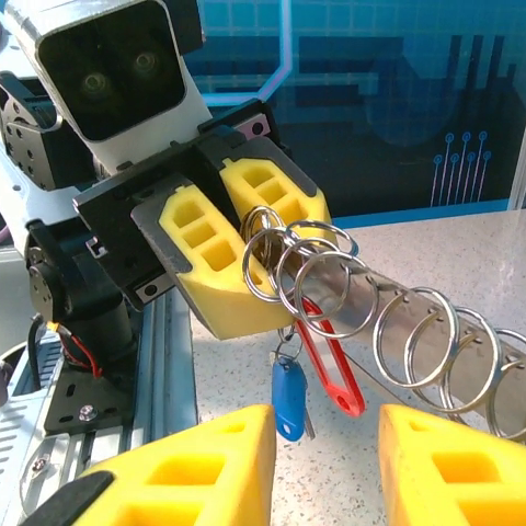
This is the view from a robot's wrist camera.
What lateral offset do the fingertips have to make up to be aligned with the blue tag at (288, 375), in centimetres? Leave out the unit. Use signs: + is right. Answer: -1.6
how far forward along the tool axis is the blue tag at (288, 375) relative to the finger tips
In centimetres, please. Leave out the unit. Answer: 8.6
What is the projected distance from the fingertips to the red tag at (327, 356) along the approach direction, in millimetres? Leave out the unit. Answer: 49
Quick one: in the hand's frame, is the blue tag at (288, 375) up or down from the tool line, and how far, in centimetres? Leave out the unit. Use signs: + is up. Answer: -5.9
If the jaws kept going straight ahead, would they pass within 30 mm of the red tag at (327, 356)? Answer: yes
